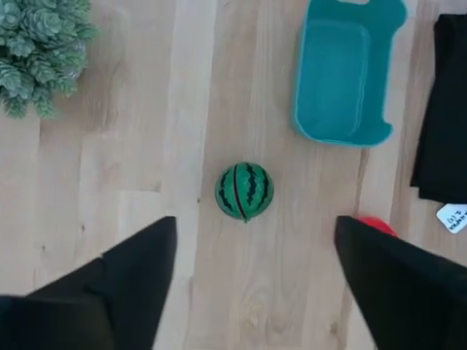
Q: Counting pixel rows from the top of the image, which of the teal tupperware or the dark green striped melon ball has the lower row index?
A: the teal tupperware
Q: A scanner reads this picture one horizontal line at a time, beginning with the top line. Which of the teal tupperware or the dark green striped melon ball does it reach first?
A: the teal tupperware
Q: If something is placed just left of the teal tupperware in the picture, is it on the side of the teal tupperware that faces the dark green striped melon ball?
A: yes
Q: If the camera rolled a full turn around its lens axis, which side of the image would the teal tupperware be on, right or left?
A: right
